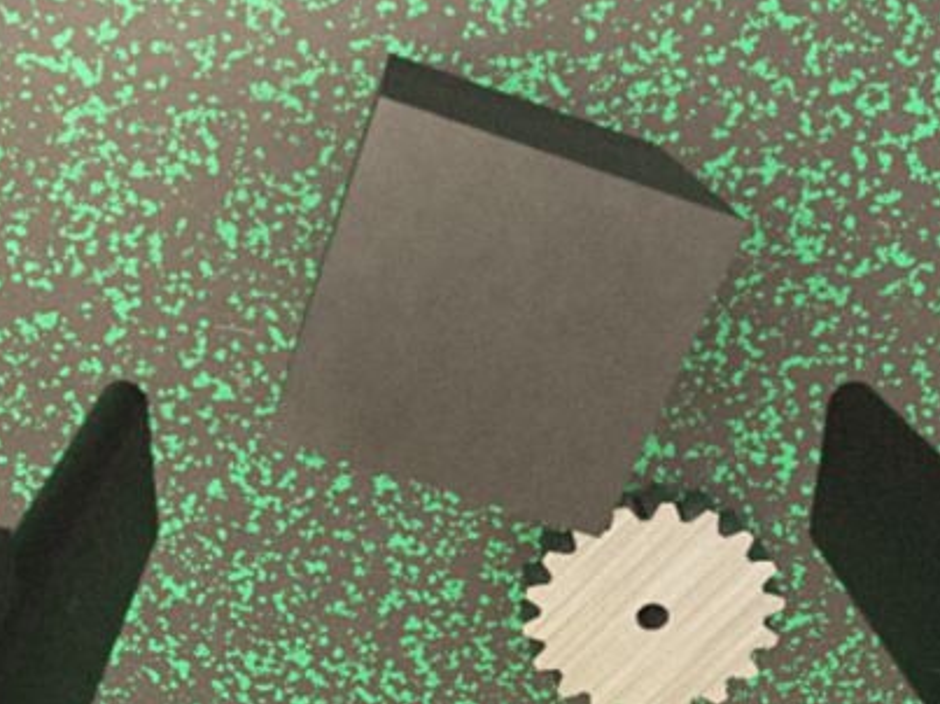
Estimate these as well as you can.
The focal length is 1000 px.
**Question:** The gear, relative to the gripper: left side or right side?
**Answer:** right

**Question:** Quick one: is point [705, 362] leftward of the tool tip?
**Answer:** no

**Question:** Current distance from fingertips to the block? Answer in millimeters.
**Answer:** 34

